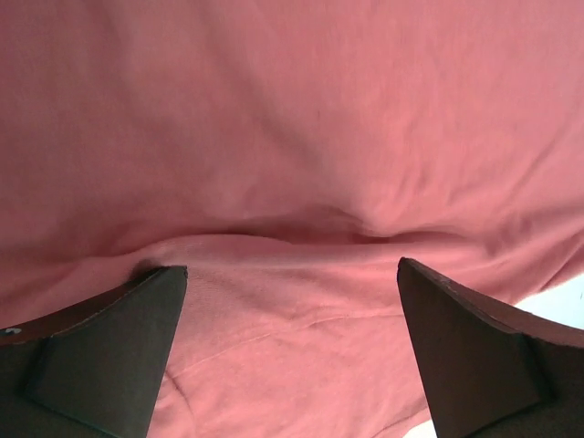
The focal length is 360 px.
Operator: From the viewpoint of this shot, is the red cloth located at (301, 182) under 21 cm away?
Robot: yes
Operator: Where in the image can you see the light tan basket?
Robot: I can't spot any light tan basket.
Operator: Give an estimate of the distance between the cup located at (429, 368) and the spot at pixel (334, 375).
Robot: I don't see the cup anywhere in the frame.
Operator: Give the depth of the spot at pixel (65, 317) relative to the camera.
Robot: 8.7 cm
Operator: When you look at this photo, can you tell me which of the two, the spot at pixel (411, 62) or the spot at pixel (84, 176), is positioned farther away from the camera that took it?
Robot: the spot at pixel (411, 62)
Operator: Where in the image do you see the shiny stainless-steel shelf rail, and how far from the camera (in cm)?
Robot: This photo doesn't show any shiny stainless-steel shelf rail.
